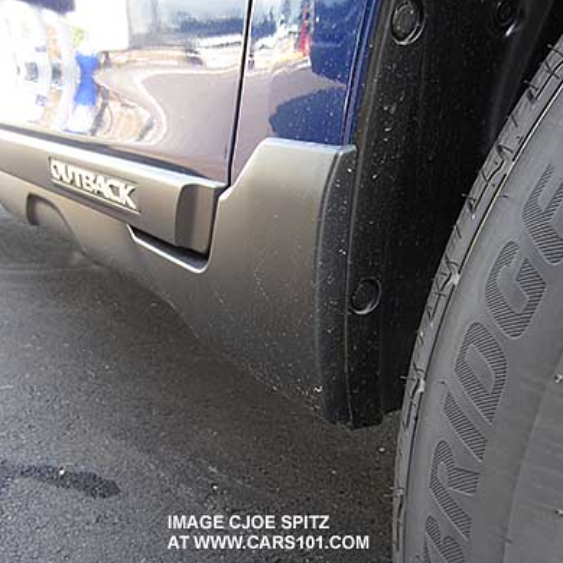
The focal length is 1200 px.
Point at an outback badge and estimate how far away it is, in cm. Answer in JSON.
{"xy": [95, 185], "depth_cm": 181.0}
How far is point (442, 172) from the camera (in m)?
1.48
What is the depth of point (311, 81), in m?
1.43
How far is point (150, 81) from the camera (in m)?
1.70
